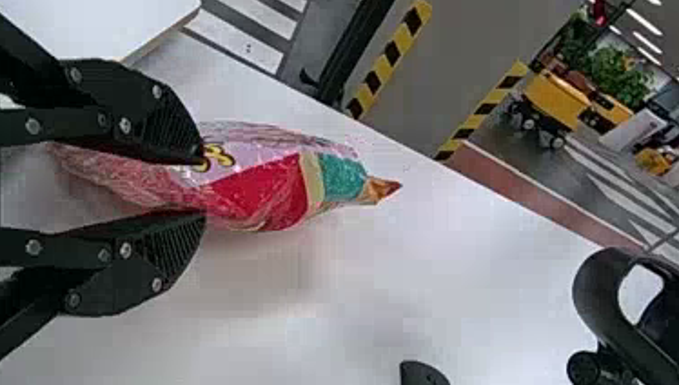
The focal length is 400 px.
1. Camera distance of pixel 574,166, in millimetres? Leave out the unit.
5047
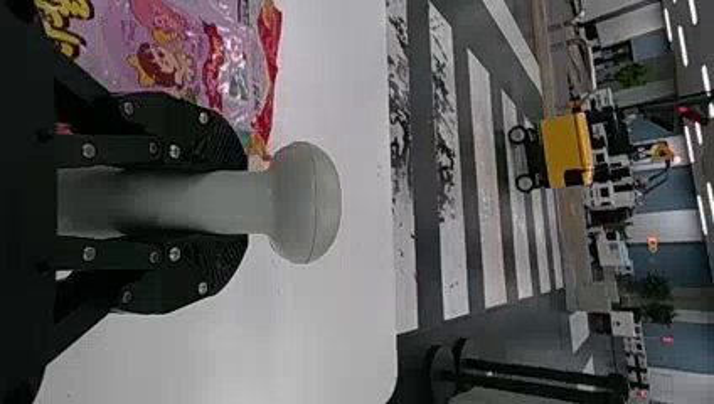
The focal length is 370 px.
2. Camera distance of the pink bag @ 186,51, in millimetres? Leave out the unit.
242
